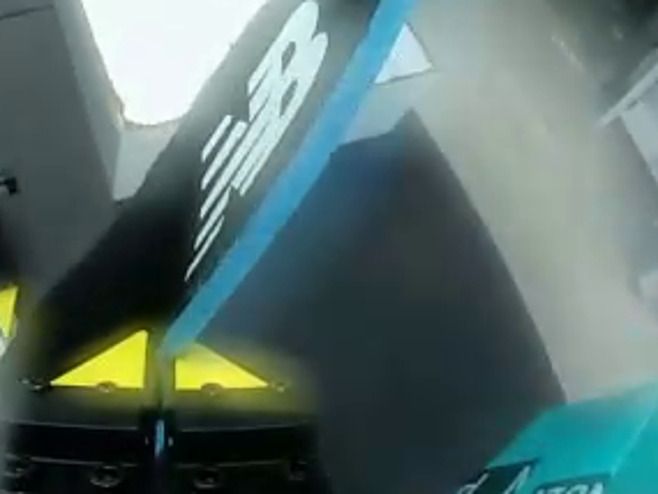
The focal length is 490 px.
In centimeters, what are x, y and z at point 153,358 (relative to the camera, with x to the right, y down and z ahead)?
(-3.6, 2.5, 9.8)

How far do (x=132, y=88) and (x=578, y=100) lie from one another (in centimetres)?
251.2

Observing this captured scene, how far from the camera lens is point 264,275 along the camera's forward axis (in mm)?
386

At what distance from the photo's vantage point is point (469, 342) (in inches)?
17.71

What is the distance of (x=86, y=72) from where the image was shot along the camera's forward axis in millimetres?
328

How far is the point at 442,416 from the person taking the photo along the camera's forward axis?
412 mm

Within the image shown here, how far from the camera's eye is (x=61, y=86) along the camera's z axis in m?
0.363

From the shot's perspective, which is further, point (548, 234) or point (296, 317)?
point (548, 234)

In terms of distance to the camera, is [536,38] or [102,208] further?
[536,38]

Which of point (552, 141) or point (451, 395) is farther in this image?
point (552, 141)

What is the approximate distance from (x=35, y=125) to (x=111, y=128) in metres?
0.109

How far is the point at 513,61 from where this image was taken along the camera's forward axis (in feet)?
7.040

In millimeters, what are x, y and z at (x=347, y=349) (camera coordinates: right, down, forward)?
(18, 83, 395)

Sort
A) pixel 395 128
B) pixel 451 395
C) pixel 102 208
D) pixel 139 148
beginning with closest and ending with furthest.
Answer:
1. pixel 139 148
2. pixel 102 208
3. pixel 451 395
4. pixel 395 128

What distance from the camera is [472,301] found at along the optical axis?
46.8 centimetres

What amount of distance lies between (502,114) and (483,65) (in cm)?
25.9

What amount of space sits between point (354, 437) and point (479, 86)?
6.063ft

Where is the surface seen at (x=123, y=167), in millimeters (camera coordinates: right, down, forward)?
(-141, -54, 311)

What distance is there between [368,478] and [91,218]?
0.998 feet

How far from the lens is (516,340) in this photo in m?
0.476

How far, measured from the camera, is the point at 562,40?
2.508m

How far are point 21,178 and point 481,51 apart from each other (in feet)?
7.002

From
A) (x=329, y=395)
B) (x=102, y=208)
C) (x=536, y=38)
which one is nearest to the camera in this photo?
(x=102, y=208)
